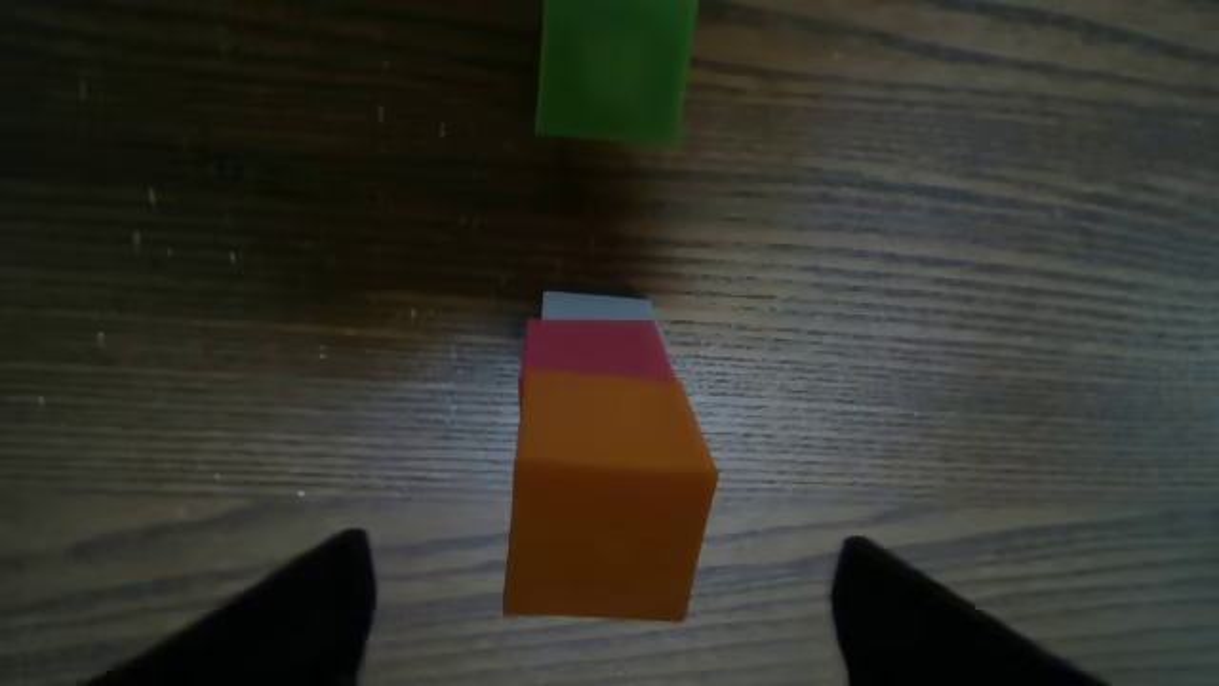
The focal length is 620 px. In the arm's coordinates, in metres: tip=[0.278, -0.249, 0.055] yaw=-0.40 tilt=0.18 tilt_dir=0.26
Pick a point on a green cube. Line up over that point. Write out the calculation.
Green cube: at (616, 40)
Going straight down, the gripper lands at: (597, 573)
Error right in the image ≈ 0.007 m
Error up in the image ≈ 0.079 m
Image right, in the arm's axes = (cos(yaw), sin(yaw)) = (cos(-0.40), sin(-0.40)) = (0.921, -0.389)
Image up, in the arm's axes = (-sin(yaw), cos(yaw)) = (0.389, 0.921)
Move = error right × image right + error up × image up = 0.007 × (0.921, -0.389) + 0.079 × (0.389, 0.921) = (0.037, 0.070) m
New position = tip + move = (0.278, -0.249) + (0.037, 0.070) = (0.315, -0.179) m
Length of the move = √(0.037² + 0.070²) = 0.079 m
Already lined up (within 0.02 m)? 0.079 ≥ 0.02, so no
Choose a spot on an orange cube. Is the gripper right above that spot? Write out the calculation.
Orange cube: at (616, 477)
Going straight down, the gripper lands at: (597, 573)
Error right in the image ≈ 0.001 m
Error up in the image ≈ 0.022 m
Image right, in the arm's axes = (cos(yaw), sin(yaw)) = (cos(-0.40), sin(-0.40)) = (0.921, -0.389)
Image up, in the arm's axes = (-sin(yaw), cos(yaw)) = (0.389, 0.921)
Move = error right × image right + error up × image up = 0.001 × (0.921, -0.389) + 0.022 × (0.389, 0.921) = (0.009, 0.020) m
New position = tip + move = (0.278, -0.249) + (0.009, 0.020) = (0.287, -0.229) m
Length of the move = √(0.009² + 0.020²) = 0.022 m
Lined up (within 0.02 m)? 0.022 ≥ 0.02, so no
